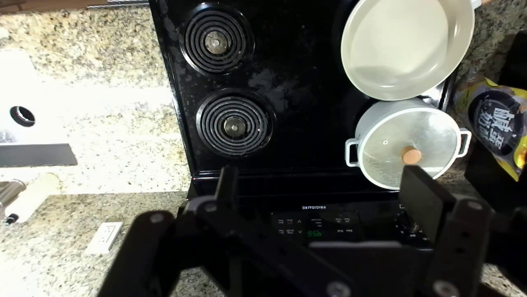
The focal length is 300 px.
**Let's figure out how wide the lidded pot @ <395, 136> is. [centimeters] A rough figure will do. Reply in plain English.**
The breadth of the lidded pot @ <395, 136> is about 24 centimeters.

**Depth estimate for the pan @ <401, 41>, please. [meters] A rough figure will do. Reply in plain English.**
The camera is separated from the pan @ <401, 41> by 0.64 meters.

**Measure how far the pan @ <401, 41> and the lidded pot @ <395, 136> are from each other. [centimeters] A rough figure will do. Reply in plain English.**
From the pan @ <401, 41> to the lidded pot @ <395, 136> it is 21 centimeters.

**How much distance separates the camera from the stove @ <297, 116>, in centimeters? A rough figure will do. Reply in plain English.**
Seen from the camera, the stove @ <297, 116> lies at a depth of 74 centimeters.

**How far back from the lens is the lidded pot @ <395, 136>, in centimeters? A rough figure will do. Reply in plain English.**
The lidded pot @ <395, 136> has a depth from the camera of 71 centimeters.

